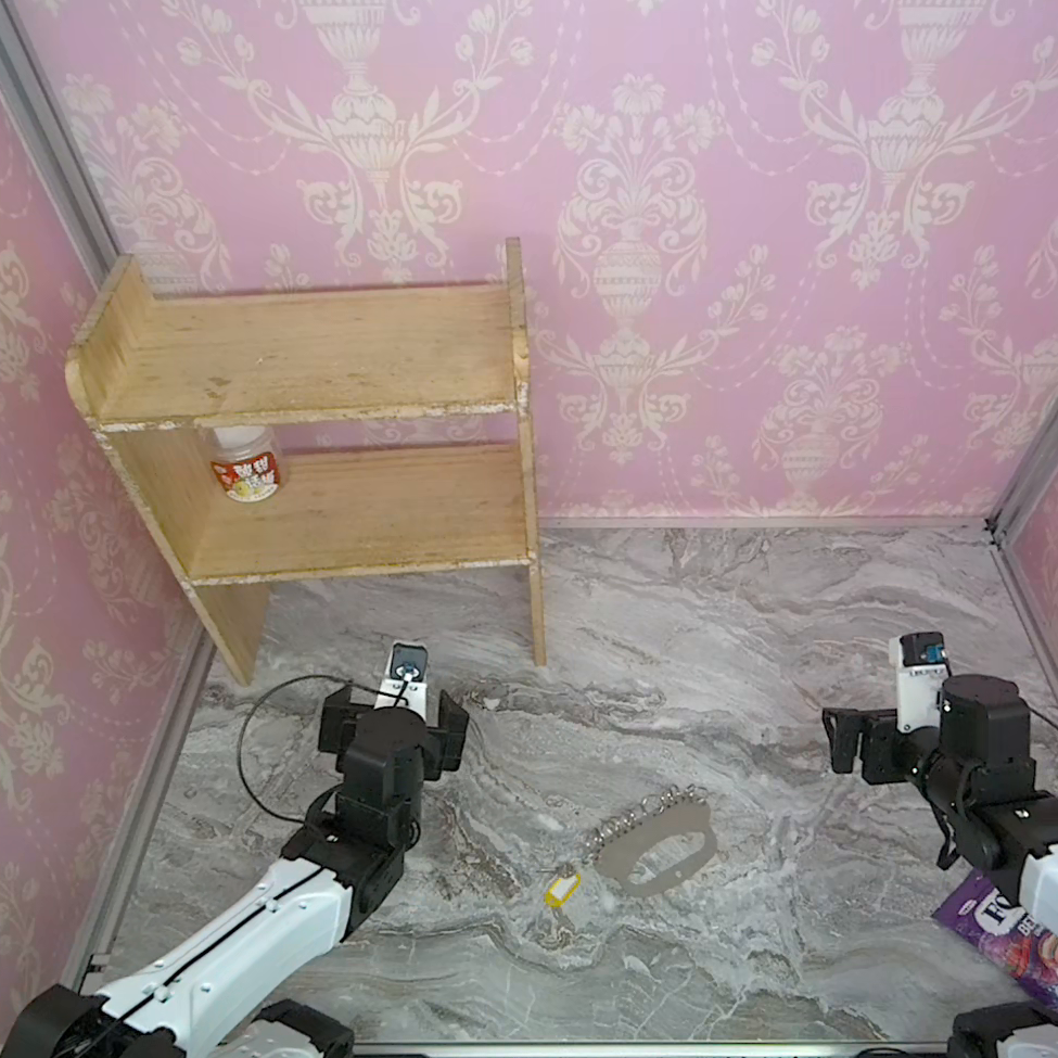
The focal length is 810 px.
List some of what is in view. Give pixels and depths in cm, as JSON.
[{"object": "yellow key tag", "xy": [559, 892], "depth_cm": 87.3}]
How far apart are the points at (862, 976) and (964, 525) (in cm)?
73.9
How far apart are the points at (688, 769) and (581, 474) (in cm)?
47.5
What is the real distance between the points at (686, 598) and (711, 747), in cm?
24.4
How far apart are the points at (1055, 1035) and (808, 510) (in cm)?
80.0
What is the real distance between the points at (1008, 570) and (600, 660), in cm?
66.6
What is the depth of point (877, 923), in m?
0.85
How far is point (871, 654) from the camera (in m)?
1.08
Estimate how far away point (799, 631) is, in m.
1.11
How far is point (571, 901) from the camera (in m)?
0.87
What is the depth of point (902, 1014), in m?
0.80
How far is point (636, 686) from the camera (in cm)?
104.9
